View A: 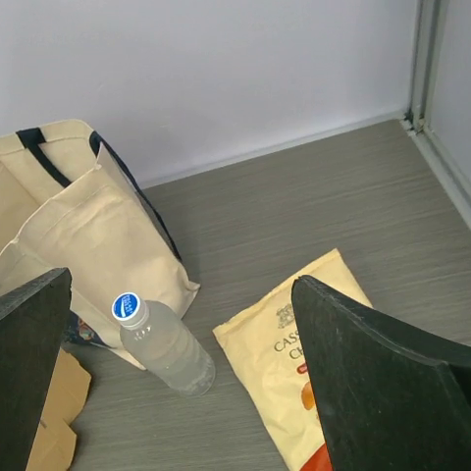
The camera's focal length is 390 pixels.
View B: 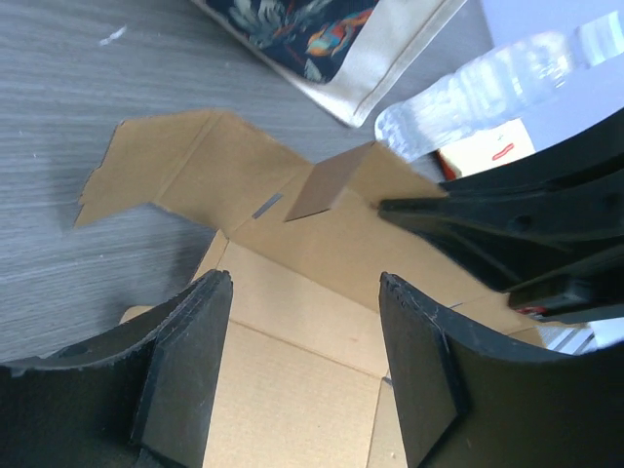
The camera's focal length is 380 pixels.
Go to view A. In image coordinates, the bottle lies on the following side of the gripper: left.
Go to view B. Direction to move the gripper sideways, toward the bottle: right.
